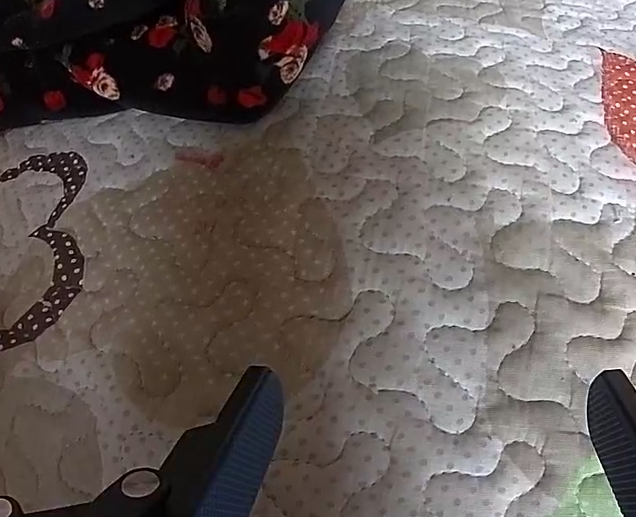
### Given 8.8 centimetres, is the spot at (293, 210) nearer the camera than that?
No.

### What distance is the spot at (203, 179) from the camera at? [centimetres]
About 21.5 centimetres.

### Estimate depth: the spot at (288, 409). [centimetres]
16.0 centimetres.

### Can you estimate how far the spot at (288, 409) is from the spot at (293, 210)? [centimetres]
Around 7.6 centimetres, point to point.

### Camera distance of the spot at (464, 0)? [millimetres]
About 274 millimetres from the camera.

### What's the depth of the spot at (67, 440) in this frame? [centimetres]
The depth is 15.8 centimetres.

